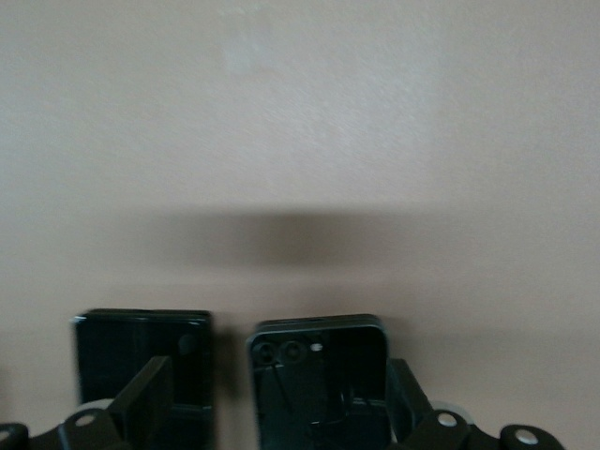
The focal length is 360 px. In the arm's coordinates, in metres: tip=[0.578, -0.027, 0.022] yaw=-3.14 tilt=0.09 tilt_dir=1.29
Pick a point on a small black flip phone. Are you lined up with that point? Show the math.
Small black flip phone: pixel (319, 379)
Where the gripper would land: (283, 347)
Offset right in the picture ≈ 0.018 m
Offset up in the picture ≈ -0.016 m
Picture right, in the arm's axes = (cos(yaw), sin(yaw)) = (cos(-3.14), sin(-3.14)) = (-1.000, -0.002)
Picture up, in the arm's axes = (-sin(yaw), cos(yaw)) = (0.002, -1.000)
Move = offset right * picture right + offset up * picture up = 0.018 * (-1.000, -0.002) + (-0.016) * (0.002, -1.000) = (-0.018, 0.016) m
Target = tip + move = (0.578, -0.027) + (-0.018, 0.016) = (0.560, -0.011) m
Length of the move = sqrt((-0.018)^2 + 0.016^2) = 0.024 m
Lined up (within 0.02 m)? 0.024 >= 0.02, so no
